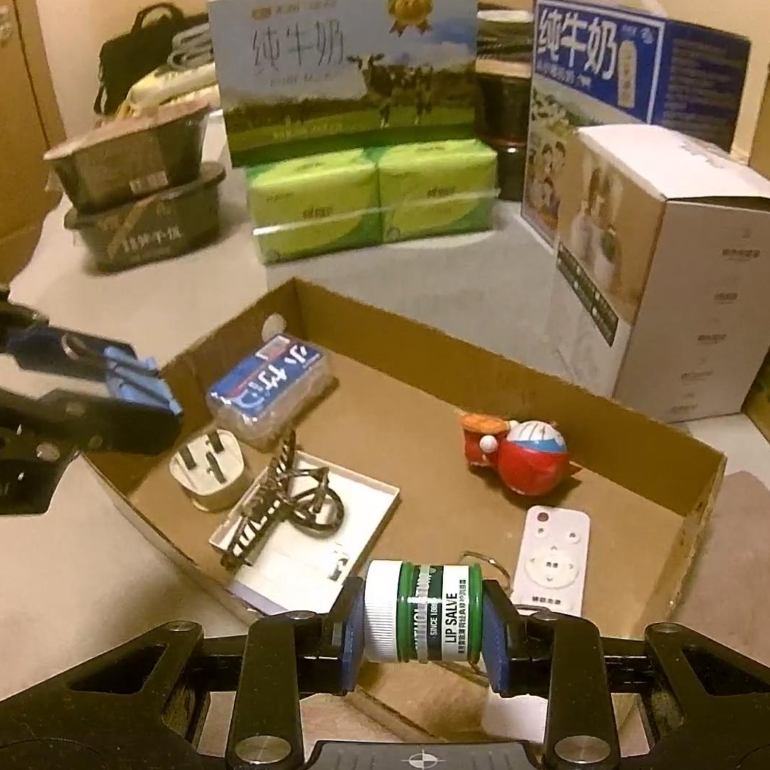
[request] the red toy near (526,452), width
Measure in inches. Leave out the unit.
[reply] 1.6
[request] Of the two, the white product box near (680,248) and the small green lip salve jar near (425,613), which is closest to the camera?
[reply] small green lip salve jar
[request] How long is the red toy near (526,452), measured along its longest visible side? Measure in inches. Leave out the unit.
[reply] 2.6
